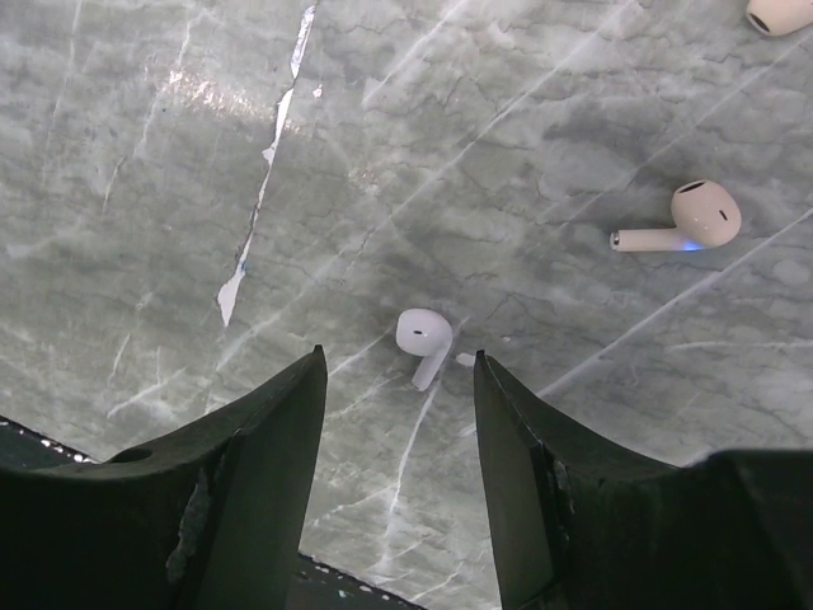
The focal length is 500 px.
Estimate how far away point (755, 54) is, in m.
0.121
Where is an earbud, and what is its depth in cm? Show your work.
Location: (424, 331)
Edges: (403, 350), (449, 350)
Apparent size = 449 − 403 = 46 px
True size ≈ 1.6 cm
Distance from the camera = focal length × true size / apparent size = 500 × 1.6 / 46 = 17.4 cm
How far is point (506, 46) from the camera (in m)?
0.129
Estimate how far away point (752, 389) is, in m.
0.158
